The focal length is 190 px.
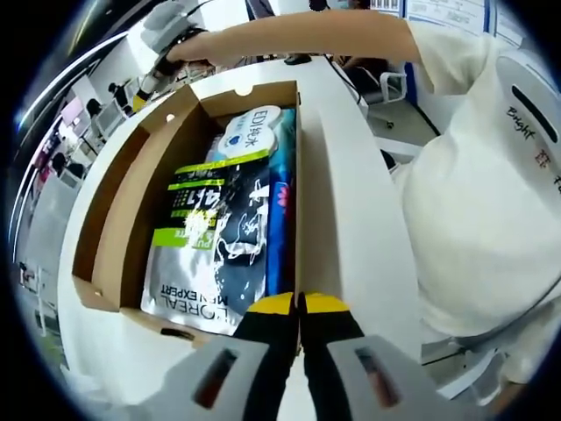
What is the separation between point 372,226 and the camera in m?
0.196

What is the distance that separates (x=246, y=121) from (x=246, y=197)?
0.120 metres

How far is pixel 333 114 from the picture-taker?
0.300 metres

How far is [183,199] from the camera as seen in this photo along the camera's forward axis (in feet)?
0.516

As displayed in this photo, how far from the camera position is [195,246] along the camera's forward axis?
0.133 metres

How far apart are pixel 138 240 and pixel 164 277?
47mm

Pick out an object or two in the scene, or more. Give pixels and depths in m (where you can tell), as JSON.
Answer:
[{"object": "lid", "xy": [110, 210]}, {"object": "white table", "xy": [360, 220], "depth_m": 0.201}, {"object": "open cardboard shoe box", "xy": [147, 193], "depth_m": 0.142}, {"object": "white shirt", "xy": [491, 202]}]

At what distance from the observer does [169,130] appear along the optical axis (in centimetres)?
18.7

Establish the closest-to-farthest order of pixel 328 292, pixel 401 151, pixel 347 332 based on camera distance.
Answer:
pixel 347 332, pixel 328 292, pixel 401 151

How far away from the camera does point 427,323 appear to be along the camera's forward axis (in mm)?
177

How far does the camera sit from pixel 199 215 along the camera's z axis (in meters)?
0.148

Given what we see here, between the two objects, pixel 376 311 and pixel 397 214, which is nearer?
pixel 376 311

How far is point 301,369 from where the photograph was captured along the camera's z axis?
0.440ft

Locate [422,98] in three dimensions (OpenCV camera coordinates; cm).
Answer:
(138.0, -123.1, 134.1)

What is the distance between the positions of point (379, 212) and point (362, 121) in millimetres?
183

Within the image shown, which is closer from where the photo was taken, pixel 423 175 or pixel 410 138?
pixel 423 175

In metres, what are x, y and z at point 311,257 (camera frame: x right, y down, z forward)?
(0.018, 0.047, 0.189)

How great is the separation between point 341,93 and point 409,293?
0.398 meters
